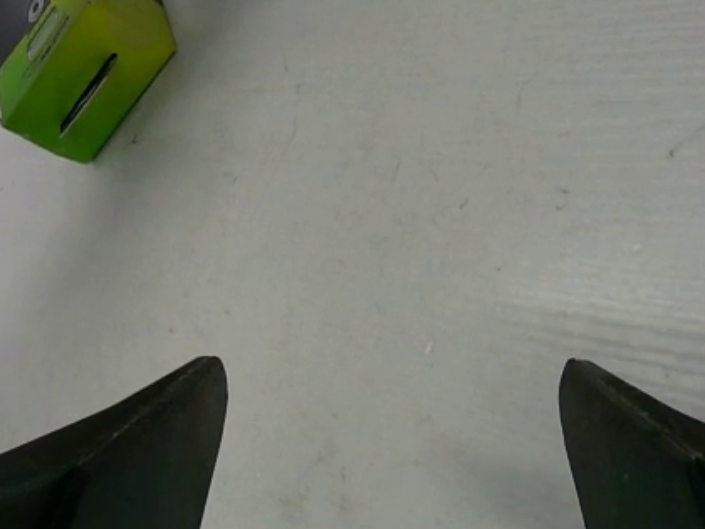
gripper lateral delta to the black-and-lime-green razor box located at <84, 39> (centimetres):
left by 16
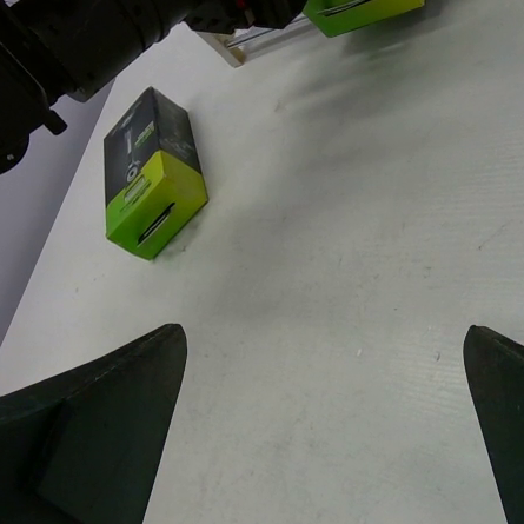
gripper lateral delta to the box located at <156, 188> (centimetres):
left by 16
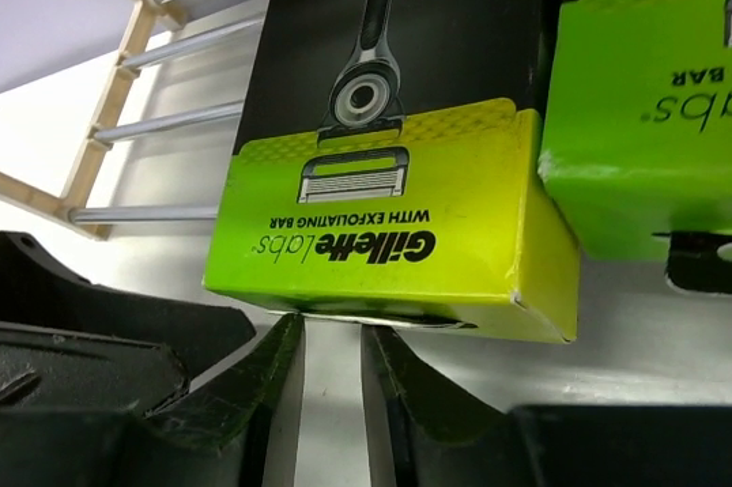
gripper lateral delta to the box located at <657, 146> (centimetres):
right by 6
